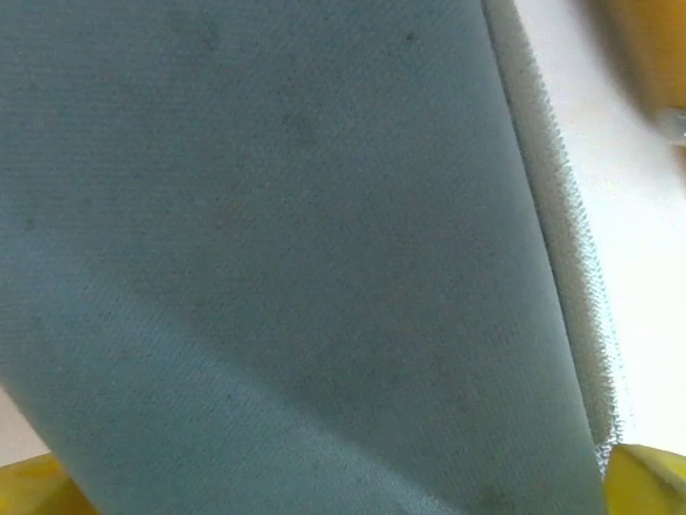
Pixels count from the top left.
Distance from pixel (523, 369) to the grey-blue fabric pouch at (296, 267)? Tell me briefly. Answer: Roughly 3.7 centimeters.
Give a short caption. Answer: Close-up of fabric on a pale surface
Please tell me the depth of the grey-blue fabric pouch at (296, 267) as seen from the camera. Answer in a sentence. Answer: Its depth is about 6.9 centimeters.
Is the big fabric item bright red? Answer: No, it's a muted grey-blue.
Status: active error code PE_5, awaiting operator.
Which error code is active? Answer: The active error code is PE_5.
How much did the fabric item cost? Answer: Can't tell from the photo.
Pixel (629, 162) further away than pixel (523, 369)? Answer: yes
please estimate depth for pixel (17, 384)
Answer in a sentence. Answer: I'd say 6.6 centimeters.
